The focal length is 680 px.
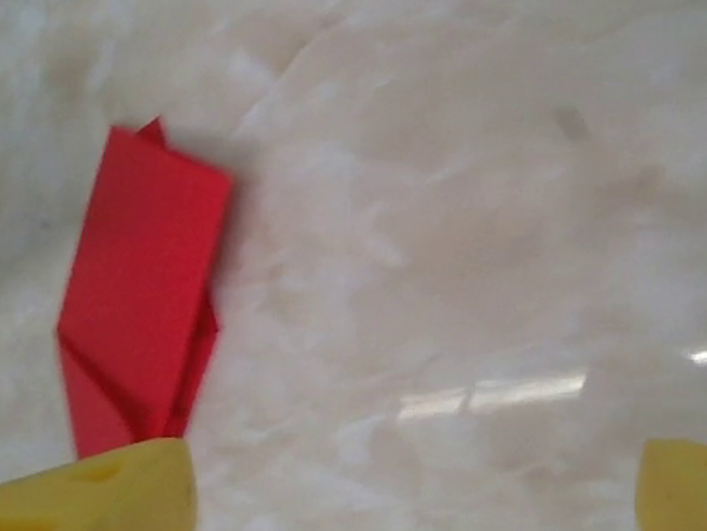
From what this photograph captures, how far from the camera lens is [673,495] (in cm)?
8.2

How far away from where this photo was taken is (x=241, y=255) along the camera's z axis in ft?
0.85

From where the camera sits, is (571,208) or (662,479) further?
(571,208)

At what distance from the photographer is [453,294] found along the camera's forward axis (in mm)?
215

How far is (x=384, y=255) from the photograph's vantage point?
228mm

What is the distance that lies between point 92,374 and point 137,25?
0.15 metres

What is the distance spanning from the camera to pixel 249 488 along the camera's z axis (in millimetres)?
253

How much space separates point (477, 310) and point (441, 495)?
0.06 meters

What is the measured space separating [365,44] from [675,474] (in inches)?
7.42

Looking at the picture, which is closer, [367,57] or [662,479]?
[662,479]

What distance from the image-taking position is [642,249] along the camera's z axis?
0.18m

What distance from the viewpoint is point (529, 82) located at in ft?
0.67

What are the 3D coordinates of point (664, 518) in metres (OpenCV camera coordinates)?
(0.039, 0.032, 0.085)

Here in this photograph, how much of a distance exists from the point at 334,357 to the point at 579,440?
3.36 inches

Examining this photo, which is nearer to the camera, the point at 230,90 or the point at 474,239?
the point at 474,239

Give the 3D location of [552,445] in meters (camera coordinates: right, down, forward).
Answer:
(0.058, 0.052, 0.197)

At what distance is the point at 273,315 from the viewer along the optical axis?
0.25 metres
